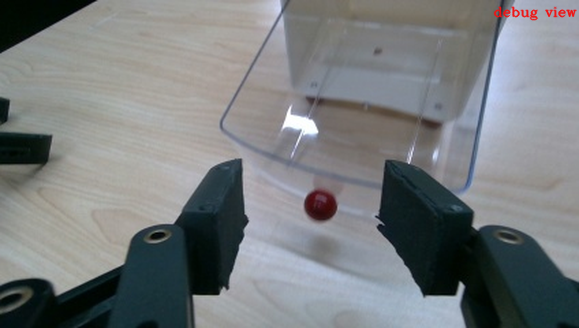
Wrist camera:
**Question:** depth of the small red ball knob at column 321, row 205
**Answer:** about 14.4cm

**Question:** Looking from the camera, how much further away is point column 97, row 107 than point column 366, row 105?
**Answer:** about 4.0cm

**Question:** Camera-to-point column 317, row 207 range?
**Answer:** about 14.4cm

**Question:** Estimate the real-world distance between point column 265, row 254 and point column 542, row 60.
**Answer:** about 29.1cm

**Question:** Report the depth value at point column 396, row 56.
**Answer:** about 28.6cm

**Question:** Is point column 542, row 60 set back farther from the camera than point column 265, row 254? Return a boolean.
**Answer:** true

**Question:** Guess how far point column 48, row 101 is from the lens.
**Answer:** about 30.4cm

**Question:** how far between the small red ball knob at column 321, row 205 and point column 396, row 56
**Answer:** about 20.8cm

